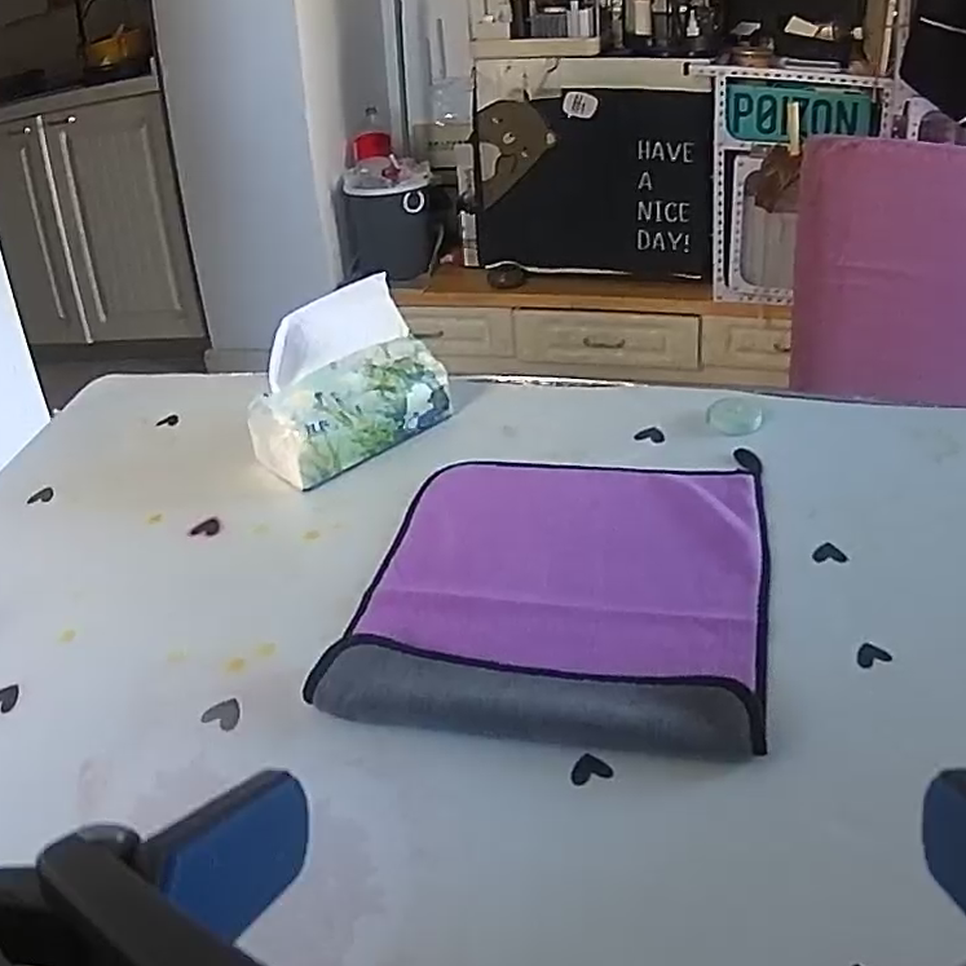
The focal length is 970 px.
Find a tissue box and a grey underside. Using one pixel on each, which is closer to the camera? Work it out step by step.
Tissue box: at (361, 405), depth: about 82.4 cm
Grey underside: at (369, 684), depth: about 60.3 cm
Comparison: 60.3 < 82.4
Answer: grey underside
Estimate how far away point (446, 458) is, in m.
0.85
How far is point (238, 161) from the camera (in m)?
2.24
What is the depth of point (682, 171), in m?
2.20
